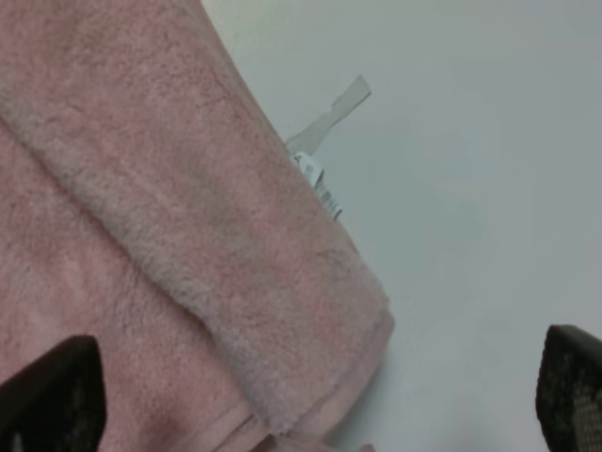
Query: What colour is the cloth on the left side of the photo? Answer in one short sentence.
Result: The cloth is a dusty pink.
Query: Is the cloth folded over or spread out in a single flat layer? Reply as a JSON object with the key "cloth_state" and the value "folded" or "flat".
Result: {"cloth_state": "folded"}
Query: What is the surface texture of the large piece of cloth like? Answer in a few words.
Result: Soft and fuzzy
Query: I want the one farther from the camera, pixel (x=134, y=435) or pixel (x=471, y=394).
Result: pixel (x=471, y=394)
